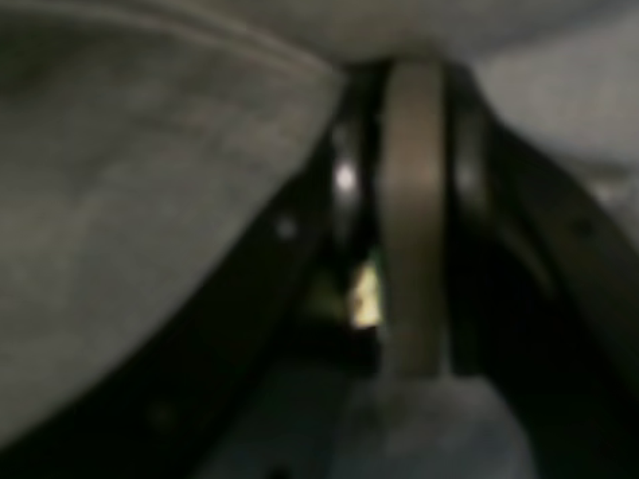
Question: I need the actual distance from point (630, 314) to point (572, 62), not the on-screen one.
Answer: 0.060 meters

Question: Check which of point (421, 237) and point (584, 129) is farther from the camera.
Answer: point (584, 129)

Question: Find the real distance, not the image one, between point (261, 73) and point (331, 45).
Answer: 0.011 meters

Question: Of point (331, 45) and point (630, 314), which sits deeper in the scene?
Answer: point (331, 45)

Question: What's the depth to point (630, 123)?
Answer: 0.116 meters

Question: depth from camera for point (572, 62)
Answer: 0.114 meters

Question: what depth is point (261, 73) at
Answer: 0.111 meters

